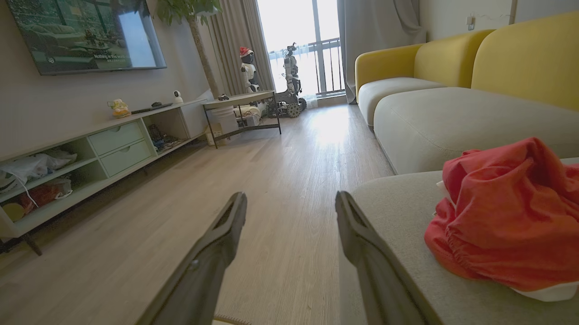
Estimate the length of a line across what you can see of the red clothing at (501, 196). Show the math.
Real size ≈ 12.9 cm
Opposite edges: (501, 146), (501, 283)
Size in pixels = 283 - 146 = 137 px
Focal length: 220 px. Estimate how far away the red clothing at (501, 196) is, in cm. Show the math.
Distance from the camera = focal length × real size / size in pixels = 220 × 12.9 / 137 = 20.7 cm
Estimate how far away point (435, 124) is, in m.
0.795
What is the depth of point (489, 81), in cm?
120.3
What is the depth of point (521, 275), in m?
0.191
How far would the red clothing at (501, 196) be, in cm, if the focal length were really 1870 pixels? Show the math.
Distance from the camera = focal length × real size / size in pixels = 1870 × 12.9 / 137 = 176.1 cm
